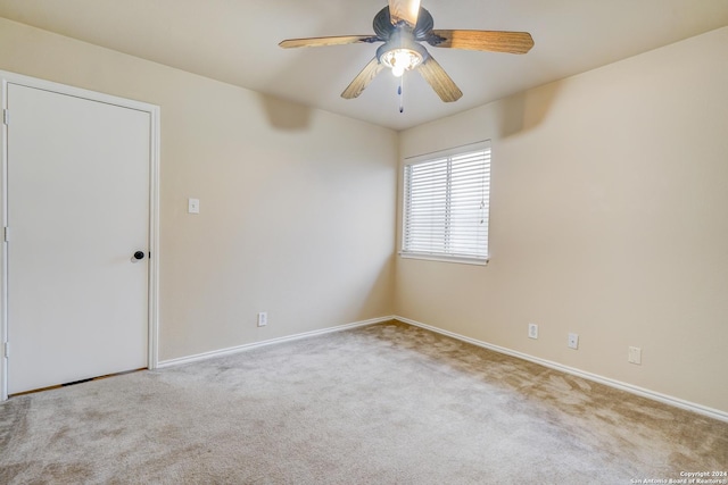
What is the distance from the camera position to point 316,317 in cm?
369

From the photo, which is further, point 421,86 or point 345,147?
point 345,147

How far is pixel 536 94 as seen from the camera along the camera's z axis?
2.96 m

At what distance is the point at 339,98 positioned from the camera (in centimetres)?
330

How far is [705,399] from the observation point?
84.7 inches

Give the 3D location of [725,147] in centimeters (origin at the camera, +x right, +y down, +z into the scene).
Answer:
(220, -58, 208)

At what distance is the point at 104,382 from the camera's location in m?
2.46

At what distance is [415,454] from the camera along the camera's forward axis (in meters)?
1.74

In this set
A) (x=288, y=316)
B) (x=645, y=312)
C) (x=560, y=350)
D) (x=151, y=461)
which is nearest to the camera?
(x=151, y=461)

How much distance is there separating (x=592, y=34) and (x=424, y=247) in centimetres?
247

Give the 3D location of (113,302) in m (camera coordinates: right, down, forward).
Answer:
(-1.88, 0.45, 2.57)

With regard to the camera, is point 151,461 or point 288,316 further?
point 288,316

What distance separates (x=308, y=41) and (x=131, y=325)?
243 centimetres

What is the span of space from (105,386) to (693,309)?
13.0ft

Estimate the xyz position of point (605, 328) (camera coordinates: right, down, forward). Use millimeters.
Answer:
(1824, 652, 2582)

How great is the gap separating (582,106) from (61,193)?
3.86m

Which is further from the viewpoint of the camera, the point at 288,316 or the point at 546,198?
the point at 288,316

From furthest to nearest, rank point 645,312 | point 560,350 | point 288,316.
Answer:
point 288,316 → point 560,350 → point 645,312

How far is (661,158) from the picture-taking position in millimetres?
2314

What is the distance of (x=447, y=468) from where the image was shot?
164 cm

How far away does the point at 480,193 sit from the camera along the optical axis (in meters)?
3.45

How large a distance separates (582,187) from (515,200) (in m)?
0.56

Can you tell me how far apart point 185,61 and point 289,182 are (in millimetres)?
1282
